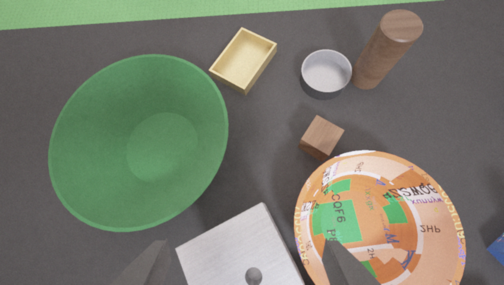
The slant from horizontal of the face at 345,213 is 0 deg.
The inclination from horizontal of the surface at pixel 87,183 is 50 deg.
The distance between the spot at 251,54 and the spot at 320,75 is 87 millimeters.
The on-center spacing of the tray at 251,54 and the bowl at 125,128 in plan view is 138 millimeters.
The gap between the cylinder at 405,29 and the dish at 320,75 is 4 millimeters.
